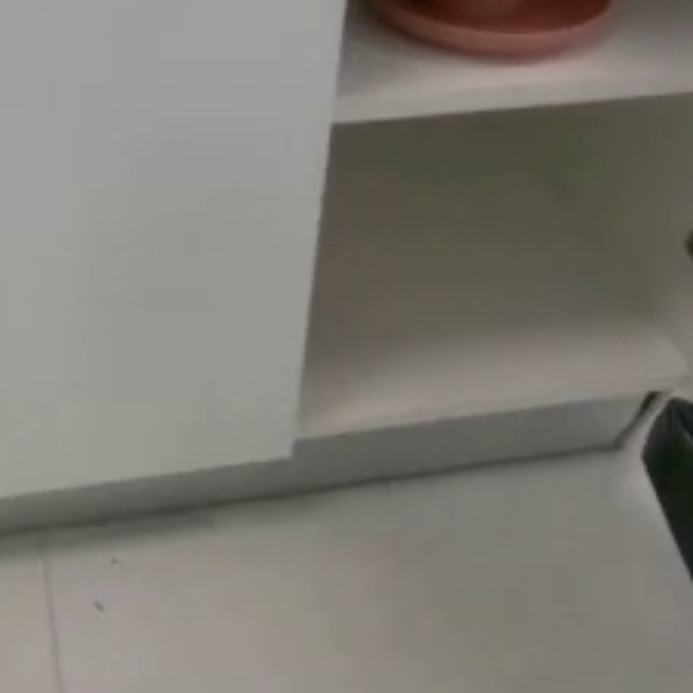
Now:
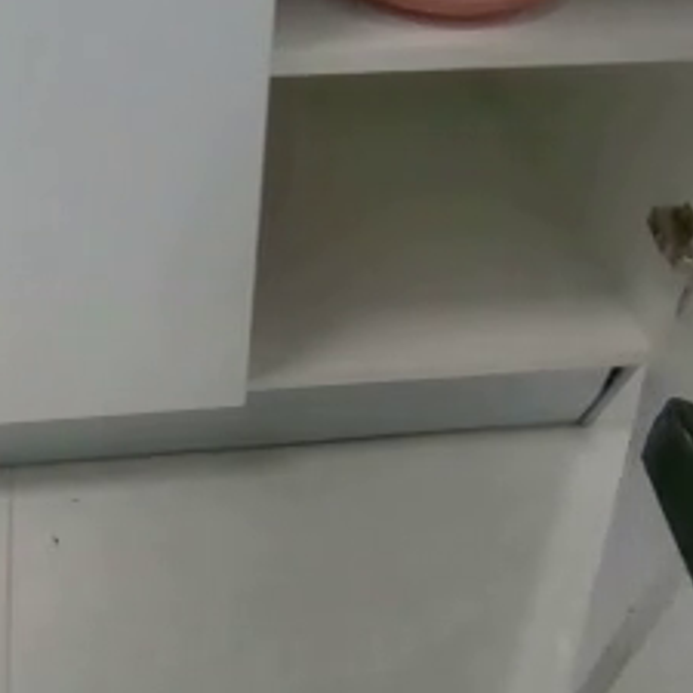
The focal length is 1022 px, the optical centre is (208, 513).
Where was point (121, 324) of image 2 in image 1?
[168, 384]
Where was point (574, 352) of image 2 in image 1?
[615, 379]
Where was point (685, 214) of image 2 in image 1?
out of view
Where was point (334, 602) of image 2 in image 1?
[394, 653]
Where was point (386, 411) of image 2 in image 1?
[425, 448]
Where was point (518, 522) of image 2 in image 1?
[569, 554]
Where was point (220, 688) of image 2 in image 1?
out of view
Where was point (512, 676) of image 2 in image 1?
out of view
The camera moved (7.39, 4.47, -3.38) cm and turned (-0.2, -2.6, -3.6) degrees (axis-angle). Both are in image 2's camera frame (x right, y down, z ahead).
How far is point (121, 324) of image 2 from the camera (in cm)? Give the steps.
Same point in image 1: (168, 384)
Lens distortion: small
With the camera's turn undone = (168, 384) rotated by (0.2, 2.6, 3.6) degrees = (223, 380)
Disparity in x = 223 - 121 = 102 px
Pixels from centre = 223 - 208 = 15 px
Depth = (focal length · move right - pixels from centre · move ahead) / disparity = (1022 · 7.39 - 15 · (-3.38)) / 102 = (7552.58 - (-50.7)) / 102 = 7603.28 / 102 = 74.5 cm
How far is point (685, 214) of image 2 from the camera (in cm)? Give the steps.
Same point in image 1: out of view, so can't triangulate
Estimated depth ≈ 79.8 cm
